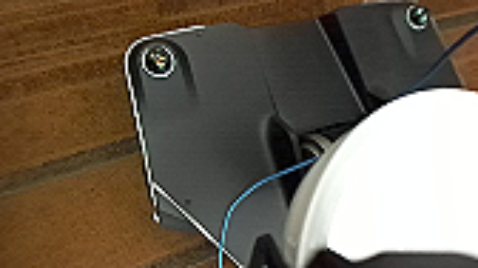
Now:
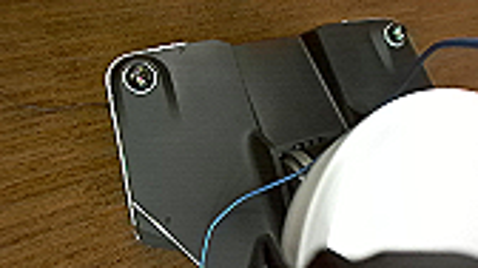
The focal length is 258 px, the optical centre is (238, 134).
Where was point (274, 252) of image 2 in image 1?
on the gripper
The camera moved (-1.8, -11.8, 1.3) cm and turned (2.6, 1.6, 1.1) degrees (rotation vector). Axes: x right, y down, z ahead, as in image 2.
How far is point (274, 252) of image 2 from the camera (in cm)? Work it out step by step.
Same point in image 1: it moves with the camera, so can't triangulate
Depth by eye ≈ 10.3 cm
